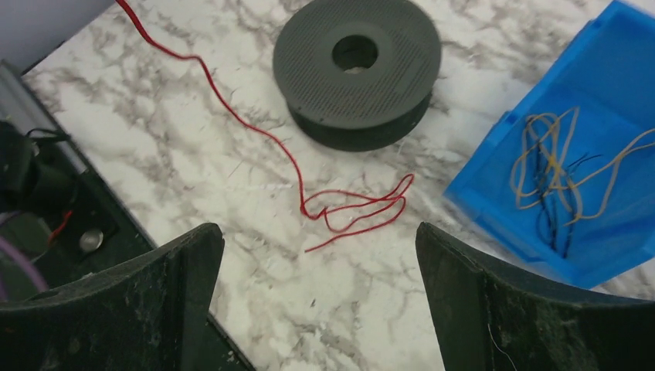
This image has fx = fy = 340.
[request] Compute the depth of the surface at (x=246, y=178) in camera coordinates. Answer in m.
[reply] 0.434 m
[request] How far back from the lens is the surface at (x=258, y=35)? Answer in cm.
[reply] 50.3 cm
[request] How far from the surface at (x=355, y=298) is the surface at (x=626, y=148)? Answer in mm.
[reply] 345 mm
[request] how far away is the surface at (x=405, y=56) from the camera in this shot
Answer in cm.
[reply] 38.3 cm
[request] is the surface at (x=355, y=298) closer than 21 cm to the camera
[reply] No
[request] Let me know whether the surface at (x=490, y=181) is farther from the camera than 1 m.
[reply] No
